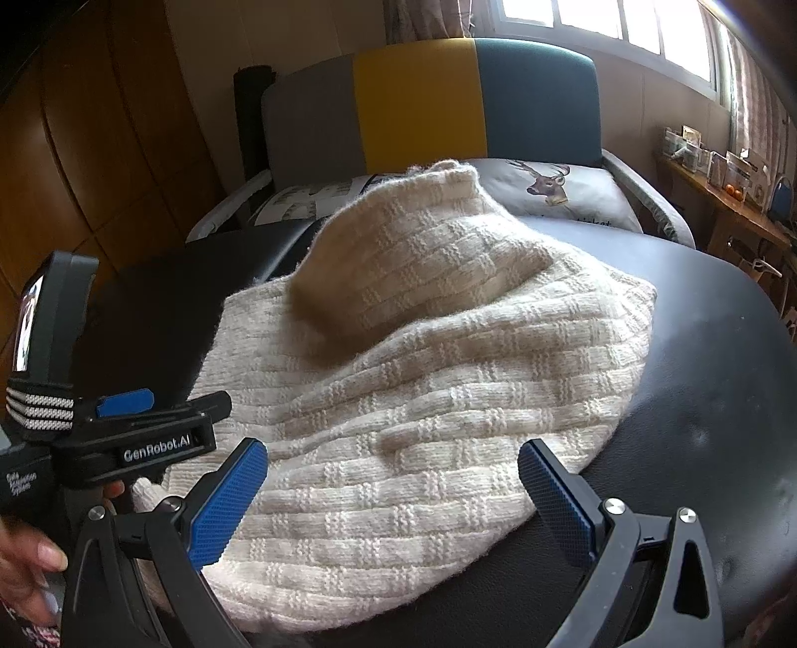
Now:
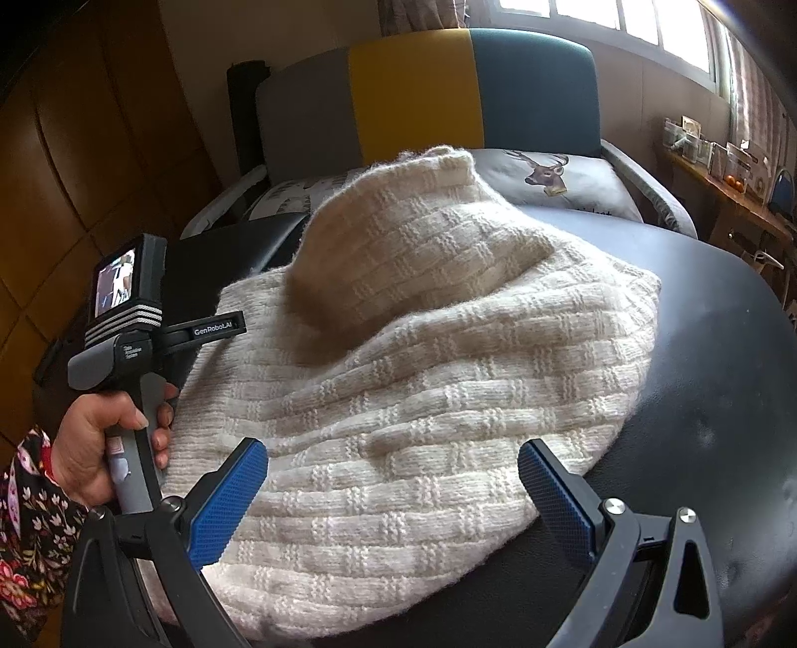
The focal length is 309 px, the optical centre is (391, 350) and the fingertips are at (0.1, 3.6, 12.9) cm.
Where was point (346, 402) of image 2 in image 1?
[355, 402]
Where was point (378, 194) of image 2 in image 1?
[388, 207]
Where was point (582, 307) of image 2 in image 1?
[578, 315]
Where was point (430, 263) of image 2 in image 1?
[436, 273]
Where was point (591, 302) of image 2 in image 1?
[586, 310]
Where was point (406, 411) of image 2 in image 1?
[413, 411]
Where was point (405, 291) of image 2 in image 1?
[411, 299]
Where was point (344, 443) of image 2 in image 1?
[354, 441]
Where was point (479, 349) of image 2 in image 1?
[482, 354]
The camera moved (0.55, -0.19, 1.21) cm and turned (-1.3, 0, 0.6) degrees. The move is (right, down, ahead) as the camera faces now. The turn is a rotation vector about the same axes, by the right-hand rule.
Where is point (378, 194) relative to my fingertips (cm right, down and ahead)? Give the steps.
Same point in image 1: (388, 207)
Lens distortion: small
Without the rotation = (388, 207) rotated by (1.3, 0, -0.6) degrees = (386, 198)
Disparity in x = 386 − 378 = 8 px, too small to triangulate
Depth by eye ≈ 19.8 cm
Right of the camera ≈ -0.9 cm
Down from the camera ≈ -11.0 cm
From the fingertips = (right, down, depth) − fingertips = (-0.9, -11.0, 19.8) − (0.1, 3.6, 12.9) = (-1.0, -14.6, 6.9) cm
Would closing now pinch that exact spot? no
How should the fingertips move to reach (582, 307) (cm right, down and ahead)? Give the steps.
Same point in image 1: (578, 315)
Lens distortion: too large to triangulate
Depth by eye ≈ 16.4 cm
Right of the camera ≈ 11.9 cm
Down from the camera ≈ -2.7 cm
From the fingertips = (right, down, depth) − fingertips = (11.9, -2.7, 16.4) − (0.1, 3.6, 12.9) = (11.8, -6.3, 3.5) cm
Would closing now pinch that exact spot? no
